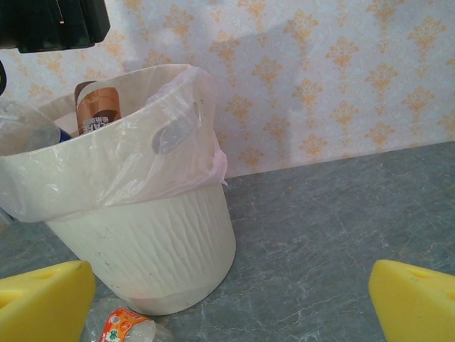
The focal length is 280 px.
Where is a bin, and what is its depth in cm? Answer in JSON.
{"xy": [142, 234], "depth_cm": 30.5}
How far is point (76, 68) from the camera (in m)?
0.574
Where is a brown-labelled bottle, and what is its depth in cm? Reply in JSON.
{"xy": [95, 107], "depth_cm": 36.2}
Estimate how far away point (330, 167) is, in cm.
60.4
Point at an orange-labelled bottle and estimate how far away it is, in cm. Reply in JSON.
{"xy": [121, 327], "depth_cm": 34.3}
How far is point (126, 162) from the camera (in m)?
0.256
